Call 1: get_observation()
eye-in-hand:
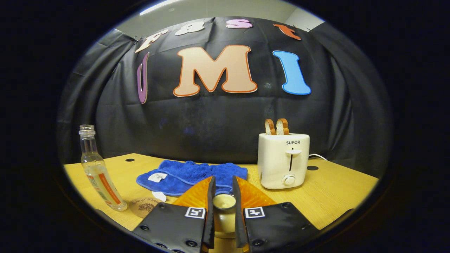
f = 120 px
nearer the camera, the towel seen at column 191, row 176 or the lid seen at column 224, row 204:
the lid
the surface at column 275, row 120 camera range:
0.459m
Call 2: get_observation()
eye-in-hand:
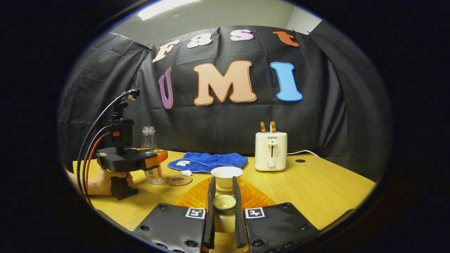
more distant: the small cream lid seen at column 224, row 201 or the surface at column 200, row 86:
the surface at column 200, row 86
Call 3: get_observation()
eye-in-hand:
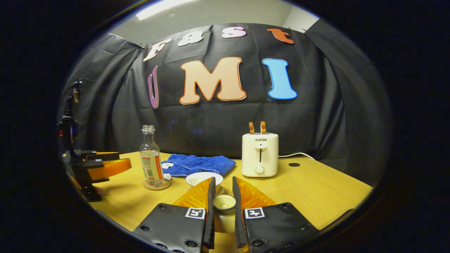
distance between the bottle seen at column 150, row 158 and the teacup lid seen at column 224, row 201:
0.258m
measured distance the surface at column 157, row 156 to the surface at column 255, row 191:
0.286m
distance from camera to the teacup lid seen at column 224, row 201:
0.095m
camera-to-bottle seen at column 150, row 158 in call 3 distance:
0.253m
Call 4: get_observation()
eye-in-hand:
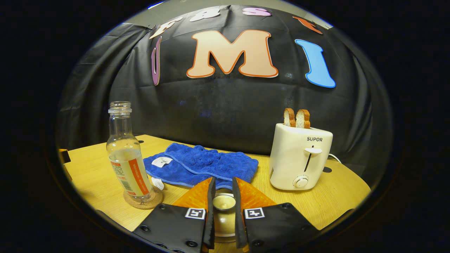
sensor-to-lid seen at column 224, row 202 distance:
0.092m
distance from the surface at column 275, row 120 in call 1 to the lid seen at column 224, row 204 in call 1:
0.457m
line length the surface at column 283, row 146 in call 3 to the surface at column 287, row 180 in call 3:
0.288m
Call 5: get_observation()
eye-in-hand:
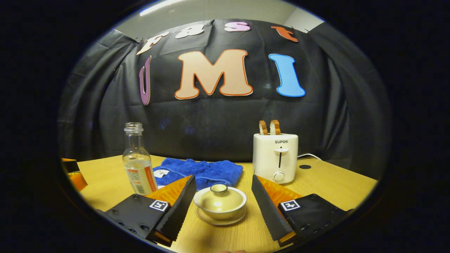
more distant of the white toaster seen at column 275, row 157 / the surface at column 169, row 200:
the white toaster seen at column 275, row 157
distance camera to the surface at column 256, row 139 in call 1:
0.479m
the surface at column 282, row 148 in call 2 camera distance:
0.375m
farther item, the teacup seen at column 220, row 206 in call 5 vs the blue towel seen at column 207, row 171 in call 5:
the blue towel
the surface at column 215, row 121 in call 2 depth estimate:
0.674m
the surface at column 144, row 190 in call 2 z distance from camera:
0.217m
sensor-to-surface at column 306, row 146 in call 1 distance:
0.225m
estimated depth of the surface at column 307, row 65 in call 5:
0.434m
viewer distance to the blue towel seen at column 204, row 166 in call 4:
0.297m
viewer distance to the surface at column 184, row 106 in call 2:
0.702m
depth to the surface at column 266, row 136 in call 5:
0.293m
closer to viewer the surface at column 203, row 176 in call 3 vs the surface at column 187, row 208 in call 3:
the surface at column 187, row 208 in call 3
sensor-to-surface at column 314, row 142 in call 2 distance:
0.530m
